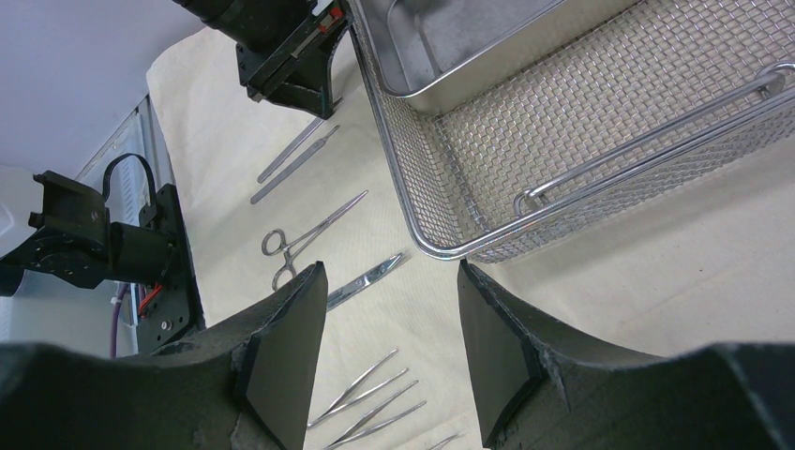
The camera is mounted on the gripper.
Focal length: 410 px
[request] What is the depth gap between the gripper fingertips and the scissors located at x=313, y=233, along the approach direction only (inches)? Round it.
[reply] around 6 inches
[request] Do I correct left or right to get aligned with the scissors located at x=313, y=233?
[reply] left
